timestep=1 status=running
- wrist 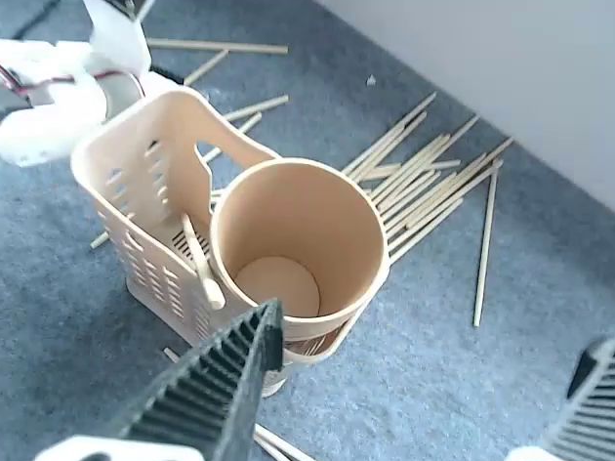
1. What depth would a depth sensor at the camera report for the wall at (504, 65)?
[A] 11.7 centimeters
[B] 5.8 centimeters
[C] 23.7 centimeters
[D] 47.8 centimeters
[D]
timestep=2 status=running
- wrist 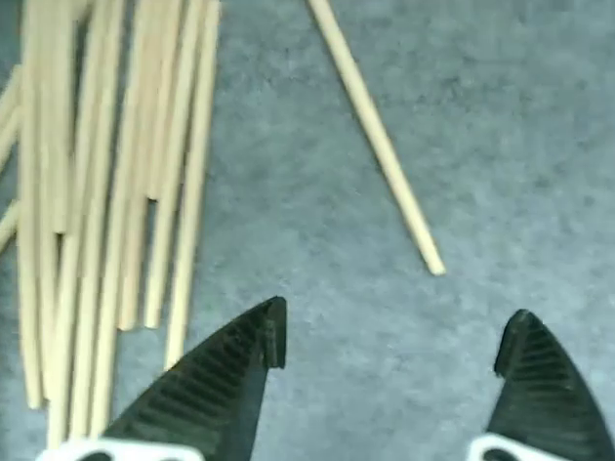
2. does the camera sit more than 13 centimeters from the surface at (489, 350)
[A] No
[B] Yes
[B]
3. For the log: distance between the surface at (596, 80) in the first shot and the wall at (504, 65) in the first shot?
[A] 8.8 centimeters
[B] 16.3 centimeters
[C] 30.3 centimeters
[A]
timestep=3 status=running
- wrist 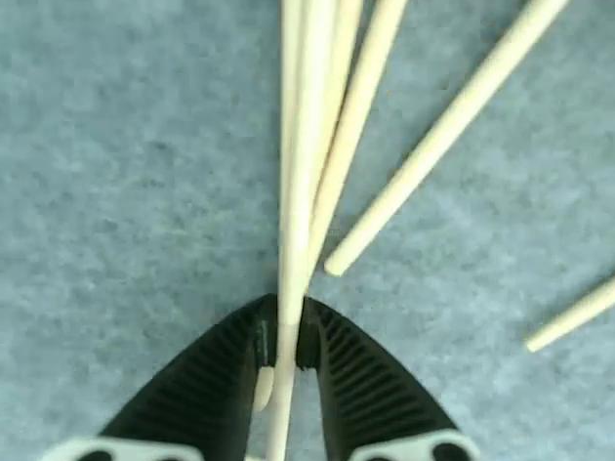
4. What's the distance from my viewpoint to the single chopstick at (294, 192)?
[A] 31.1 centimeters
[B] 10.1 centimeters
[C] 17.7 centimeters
[B]
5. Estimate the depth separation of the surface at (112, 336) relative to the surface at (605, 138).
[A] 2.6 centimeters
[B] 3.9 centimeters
[B]
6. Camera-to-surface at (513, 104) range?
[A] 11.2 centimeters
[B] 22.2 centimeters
[A]
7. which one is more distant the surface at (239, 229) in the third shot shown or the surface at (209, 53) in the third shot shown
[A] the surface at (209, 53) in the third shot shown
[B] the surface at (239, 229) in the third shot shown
[B]
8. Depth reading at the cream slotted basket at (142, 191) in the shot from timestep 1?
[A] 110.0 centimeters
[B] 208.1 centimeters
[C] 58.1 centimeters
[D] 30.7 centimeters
[D]
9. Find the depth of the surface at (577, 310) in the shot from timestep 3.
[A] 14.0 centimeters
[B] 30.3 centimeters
[A]
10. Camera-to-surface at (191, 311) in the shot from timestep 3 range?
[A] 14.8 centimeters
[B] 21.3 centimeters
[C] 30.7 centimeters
[A]
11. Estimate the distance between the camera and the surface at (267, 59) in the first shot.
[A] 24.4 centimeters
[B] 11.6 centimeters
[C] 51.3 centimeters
[C]
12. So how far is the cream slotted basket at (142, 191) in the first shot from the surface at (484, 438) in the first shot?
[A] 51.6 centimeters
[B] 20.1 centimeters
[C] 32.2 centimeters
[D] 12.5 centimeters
[C]
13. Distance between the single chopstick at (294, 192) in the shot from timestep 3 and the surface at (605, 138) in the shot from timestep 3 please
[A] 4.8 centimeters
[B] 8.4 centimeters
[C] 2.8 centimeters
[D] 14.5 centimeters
[B]
